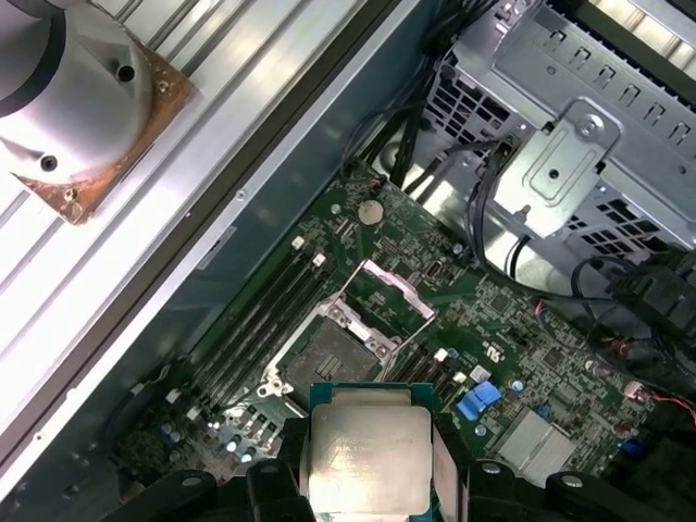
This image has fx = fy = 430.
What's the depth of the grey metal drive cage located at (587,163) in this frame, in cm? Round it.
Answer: 26 centimeters
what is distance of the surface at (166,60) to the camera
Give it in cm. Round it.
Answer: 37 centimeters
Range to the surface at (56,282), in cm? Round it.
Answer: 36 centimeters
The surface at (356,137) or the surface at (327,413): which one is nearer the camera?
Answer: the surface at (327,413)
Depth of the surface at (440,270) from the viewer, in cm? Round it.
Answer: 34 centimeters
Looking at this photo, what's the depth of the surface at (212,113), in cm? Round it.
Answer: 37 centimeters
